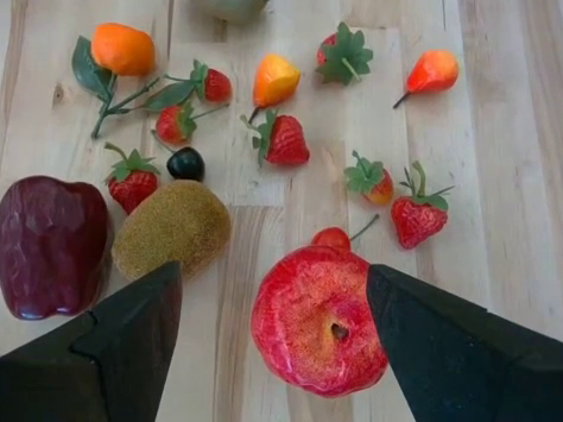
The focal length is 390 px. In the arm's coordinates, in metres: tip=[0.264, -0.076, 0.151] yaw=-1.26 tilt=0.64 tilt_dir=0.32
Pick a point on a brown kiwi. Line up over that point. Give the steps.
Brown kiwi: pixel (174, 226)
Spot straight below the gripper: (263, 300)
Error right in the picture ≈ -0.049 m
Error up in the picture ≈ 0.041 m
Picture right, in the arm's axes = (cos(yaw), sin(yaw)) = (cos(-1.26), sin(-1.26)) = (0.306, -0.952)
Picture up, in the arm's axes = (-sin(yaw), cos(yaw)) = (0.952, 0.306)
Move = error right · picture right + error up · picture up = -0.049 · (0.306, -0.952) + 0.041 · (0.952, 0.306) = (0.024, 0.059) m
Goal = tip + move = (0.264, -0.076) + (0.024, 0.059) = (0.288, -0.017) m
Length of the move = √(0.024² + 0.059²) = 0.064 m
Lined up already (within 0.02 m)? 0.064 ≥ 0.02, so no
